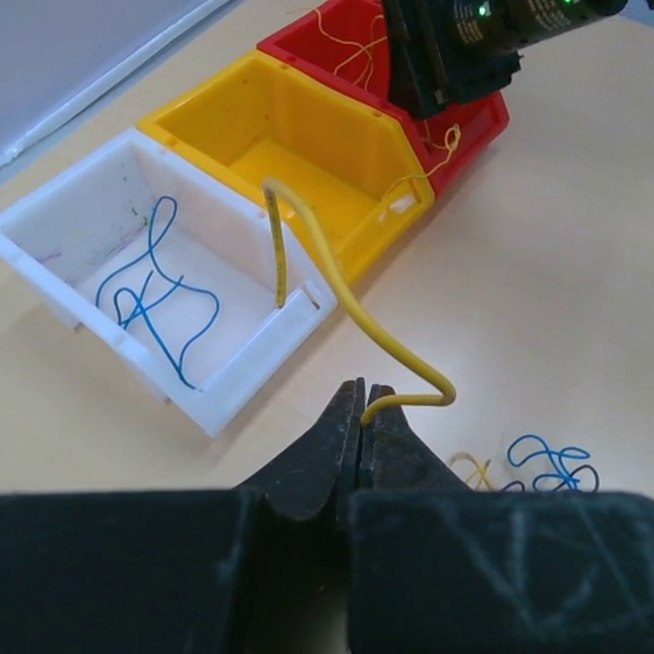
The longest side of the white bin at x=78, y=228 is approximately 7 in.
